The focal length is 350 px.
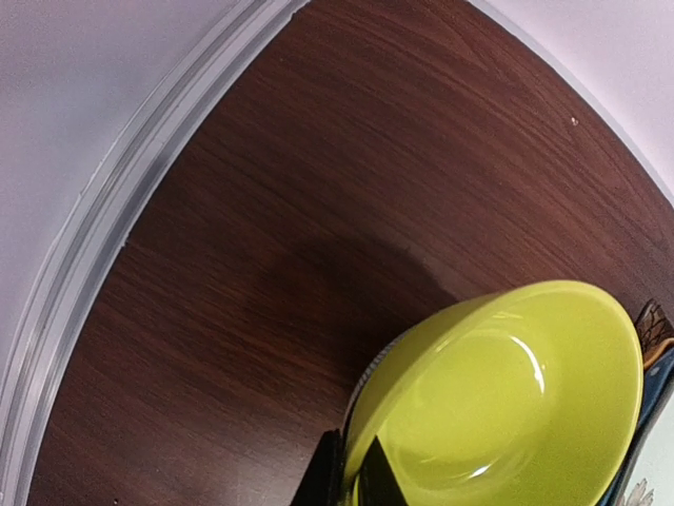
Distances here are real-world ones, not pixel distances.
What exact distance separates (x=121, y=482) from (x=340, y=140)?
0.226m

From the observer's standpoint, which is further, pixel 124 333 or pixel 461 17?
pixel 461 17

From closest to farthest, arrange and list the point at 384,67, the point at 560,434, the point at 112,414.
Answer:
the point at 560,434
the point at 112,414
the point at 384,67

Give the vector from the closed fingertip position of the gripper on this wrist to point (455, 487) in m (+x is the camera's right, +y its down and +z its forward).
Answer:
(0.044, 0.039, 0.028)

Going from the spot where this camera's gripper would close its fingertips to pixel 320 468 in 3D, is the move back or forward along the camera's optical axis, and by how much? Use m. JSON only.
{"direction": "back", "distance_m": 0.022}

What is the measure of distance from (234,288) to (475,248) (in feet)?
0.432

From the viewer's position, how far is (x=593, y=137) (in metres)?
0.222

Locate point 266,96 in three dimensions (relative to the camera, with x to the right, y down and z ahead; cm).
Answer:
(-4.2, -9.0, 17.3)

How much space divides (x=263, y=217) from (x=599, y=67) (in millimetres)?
291

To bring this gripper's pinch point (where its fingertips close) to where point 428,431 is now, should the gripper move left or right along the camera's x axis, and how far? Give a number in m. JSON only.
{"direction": "right", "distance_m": 0.030}

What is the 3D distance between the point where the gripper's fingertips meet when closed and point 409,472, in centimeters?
4.5

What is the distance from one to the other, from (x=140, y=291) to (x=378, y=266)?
4.78 inches

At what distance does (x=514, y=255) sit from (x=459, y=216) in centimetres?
4.4

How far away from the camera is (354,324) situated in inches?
6.91

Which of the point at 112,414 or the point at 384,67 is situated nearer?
the point at 112,414

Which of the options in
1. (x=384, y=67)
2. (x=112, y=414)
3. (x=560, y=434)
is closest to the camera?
(x=560, y=434)

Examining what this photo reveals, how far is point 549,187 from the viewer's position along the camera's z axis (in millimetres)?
207

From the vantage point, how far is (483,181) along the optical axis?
0.196m

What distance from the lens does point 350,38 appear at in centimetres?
18.5

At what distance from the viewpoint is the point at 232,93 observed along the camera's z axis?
0.169m

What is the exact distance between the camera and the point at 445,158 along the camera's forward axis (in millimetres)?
192

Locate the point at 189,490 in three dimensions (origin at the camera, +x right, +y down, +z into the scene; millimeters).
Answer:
(-85, 123, 153)

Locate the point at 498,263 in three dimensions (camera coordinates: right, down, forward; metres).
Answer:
(0.089, 0.000, 0.195)

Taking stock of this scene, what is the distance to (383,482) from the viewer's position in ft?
0.217

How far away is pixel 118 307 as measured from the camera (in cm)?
15.2

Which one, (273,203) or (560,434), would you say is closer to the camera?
(560,434)

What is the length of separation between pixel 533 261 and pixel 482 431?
0.119 meters
